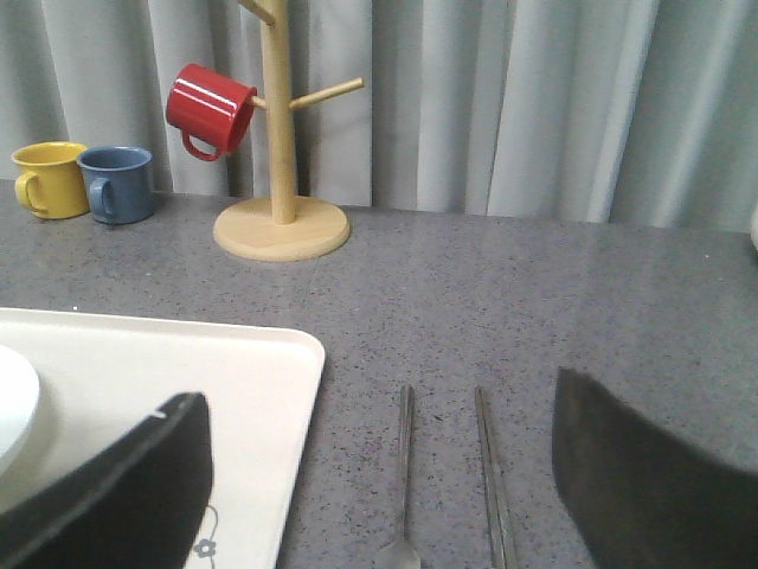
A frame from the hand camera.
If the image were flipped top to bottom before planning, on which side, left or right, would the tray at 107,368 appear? Left
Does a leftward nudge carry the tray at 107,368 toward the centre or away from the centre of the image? Away from the centre
